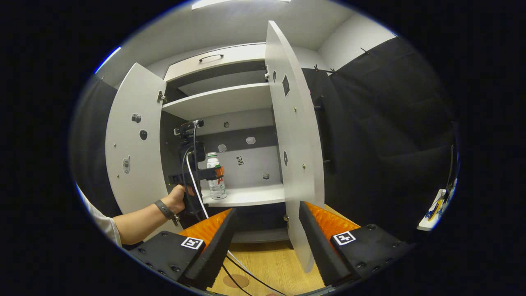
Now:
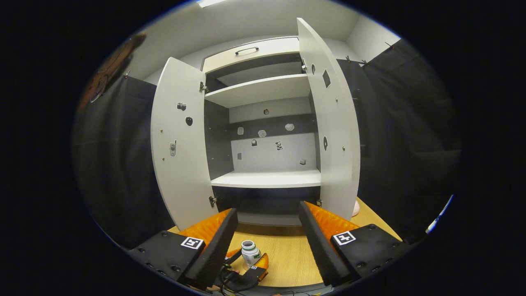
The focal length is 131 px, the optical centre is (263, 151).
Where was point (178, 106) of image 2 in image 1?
[133, 118]
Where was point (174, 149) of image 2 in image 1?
[128, 166]
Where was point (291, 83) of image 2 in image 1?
[253, 92]
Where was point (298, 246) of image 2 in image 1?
[274, 260]
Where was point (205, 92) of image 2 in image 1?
[163, 102]
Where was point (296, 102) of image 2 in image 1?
[258, 114]
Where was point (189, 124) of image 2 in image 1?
[143, 138]
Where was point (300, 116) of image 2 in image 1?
[262, 128]
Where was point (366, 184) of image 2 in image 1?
[336, 193]
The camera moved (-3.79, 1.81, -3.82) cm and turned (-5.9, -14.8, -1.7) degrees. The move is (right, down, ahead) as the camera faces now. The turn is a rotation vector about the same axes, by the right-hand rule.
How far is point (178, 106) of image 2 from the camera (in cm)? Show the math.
In image 1: (133, 118)
Lens distortion: too large to triangulate
Estimated depth ≈ 37.8 cm
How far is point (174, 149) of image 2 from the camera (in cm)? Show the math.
In image 1: (128, 166)
Lens distortion: too large to triangulate
Estimated depth ≈ 37.6 cm
